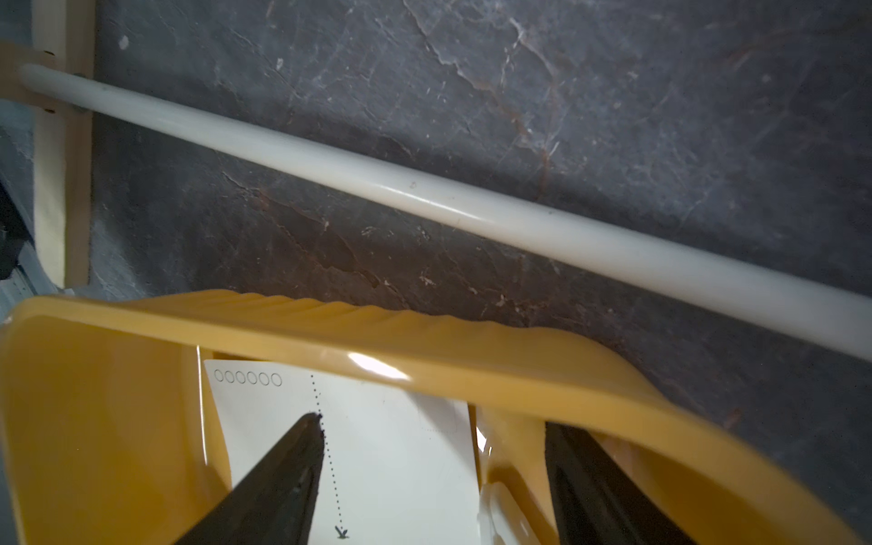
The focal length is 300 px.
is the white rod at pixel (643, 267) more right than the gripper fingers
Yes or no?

Yes

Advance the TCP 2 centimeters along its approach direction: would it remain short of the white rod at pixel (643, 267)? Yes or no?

No

